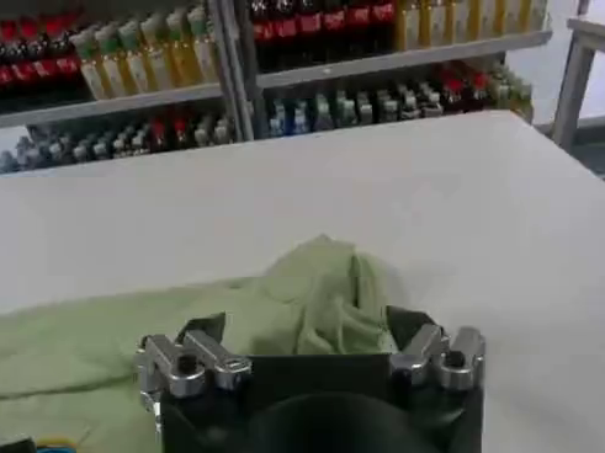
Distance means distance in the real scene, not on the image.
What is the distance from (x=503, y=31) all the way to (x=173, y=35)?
988mm

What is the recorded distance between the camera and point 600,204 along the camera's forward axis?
0.386 m

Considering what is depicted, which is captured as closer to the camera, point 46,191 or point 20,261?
point 20,261

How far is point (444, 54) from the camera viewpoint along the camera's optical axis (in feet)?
4.043

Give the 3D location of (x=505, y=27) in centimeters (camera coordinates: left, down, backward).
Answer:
(-59.9, -58.6, -121.1)

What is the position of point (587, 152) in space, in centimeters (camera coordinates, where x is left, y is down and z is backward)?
(-144.0, -37.6, -206.9)

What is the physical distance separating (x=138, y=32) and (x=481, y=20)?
1.019 meters

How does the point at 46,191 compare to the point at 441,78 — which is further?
the point at 441,78

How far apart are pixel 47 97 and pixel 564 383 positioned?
154.1 centimetres

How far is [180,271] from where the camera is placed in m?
0.386

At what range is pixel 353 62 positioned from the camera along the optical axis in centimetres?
123.6

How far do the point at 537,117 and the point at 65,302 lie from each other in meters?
2.164

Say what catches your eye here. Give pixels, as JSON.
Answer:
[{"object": "shirt", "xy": [318, 302]}]

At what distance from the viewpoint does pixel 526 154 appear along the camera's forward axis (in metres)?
0.489

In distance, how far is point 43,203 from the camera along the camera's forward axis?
0.550 metres

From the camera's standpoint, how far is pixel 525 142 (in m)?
0.515

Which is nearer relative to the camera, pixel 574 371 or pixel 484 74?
pixel 574 371

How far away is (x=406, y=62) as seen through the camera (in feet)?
4.073
